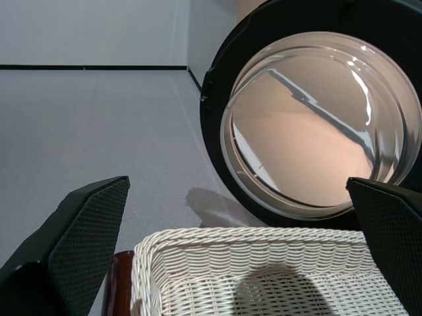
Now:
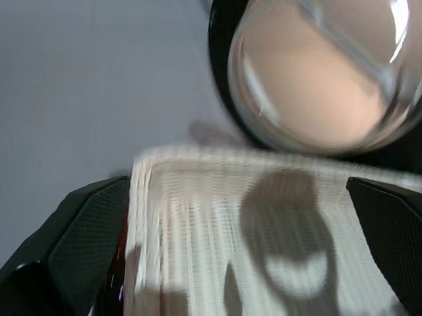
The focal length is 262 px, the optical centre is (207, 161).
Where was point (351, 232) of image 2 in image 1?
[363, 297]
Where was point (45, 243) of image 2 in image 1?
on the gripper
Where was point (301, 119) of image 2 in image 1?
[294, 182]
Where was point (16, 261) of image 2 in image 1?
on the gripper
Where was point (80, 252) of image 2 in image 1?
on the gripper
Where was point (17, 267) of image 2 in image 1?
on the gripper
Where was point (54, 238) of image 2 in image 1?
on the gripper
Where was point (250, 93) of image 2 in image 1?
[243, 161]
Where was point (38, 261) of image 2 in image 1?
on the gripper
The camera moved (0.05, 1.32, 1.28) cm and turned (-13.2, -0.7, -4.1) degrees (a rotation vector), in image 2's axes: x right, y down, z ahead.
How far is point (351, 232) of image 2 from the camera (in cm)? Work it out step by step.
Same point in image 1: (363, 297)
Lens distortion: small
Corrected for the turn = (363, 297) rotated by (13.2, 0.7, 4.1) degrees = (346, 238)
Parallax in y = 238 - 232 = 6 px, too small to triangulate
Depth by eye: about 35.1 cm
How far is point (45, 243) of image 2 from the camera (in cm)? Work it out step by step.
Same point in image 1: it moves with the camera, so can't triangulate
Depth by eye: about 6.5 cm
